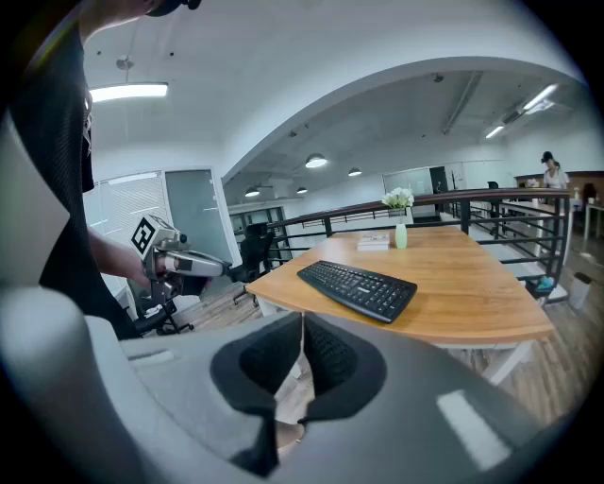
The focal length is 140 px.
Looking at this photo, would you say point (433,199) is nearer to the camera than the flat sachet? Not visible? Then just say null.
null
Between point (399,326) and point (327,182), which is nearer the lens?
point (399,326)
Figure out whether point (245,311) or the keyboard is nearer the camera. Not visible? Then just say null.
the keyboard
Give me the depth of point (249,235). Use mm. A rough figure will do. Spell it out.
one thousand five hundred nineteen millimetres
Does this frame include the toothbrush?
no
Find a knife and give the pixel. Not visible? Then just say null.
null
